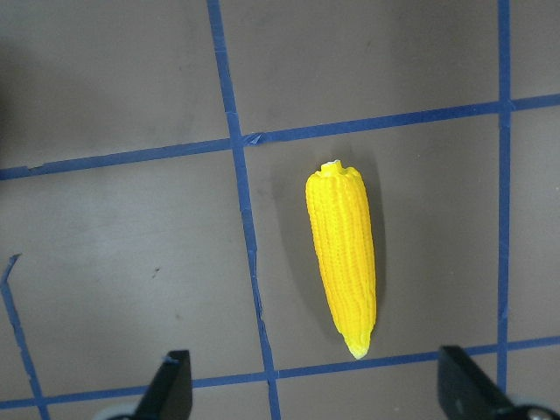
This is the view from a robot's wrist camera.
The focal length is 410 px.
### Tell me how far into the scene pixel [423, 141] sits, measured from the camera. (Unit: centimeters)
35.8 cm or so.

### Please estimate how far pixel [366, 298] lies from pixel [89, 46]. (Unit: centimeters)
Estimated: 31.7 cm.

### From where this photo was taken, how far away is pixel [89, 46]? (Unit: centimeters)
I'd say 33.7 cm.

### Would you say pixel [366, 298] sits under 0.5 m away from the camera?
Yes.

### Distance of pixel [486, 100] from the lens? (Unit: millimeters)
350 mm or so.

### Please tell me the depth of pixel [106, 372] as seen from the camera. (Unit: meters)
0.415 m.

